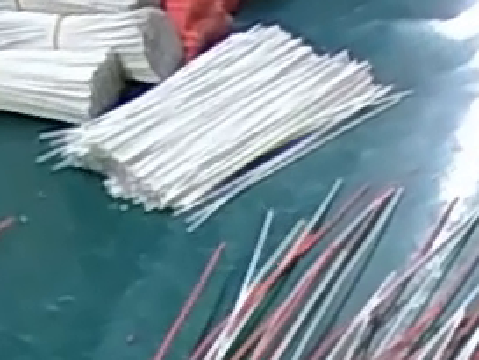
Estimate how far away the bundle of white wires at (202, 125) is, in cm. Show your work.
Opposite edges: (45, 158), (402, 92)
Real span: about 19.3 cm
Span in the image = sqrt((402 - 45)^2 + (158 - 92)^2) = 363 px
Focal length: about 1080 px
Distance from the camera = focal length * real span / span in the image = 1080 * 19.3 / 363 = 57.4 cm
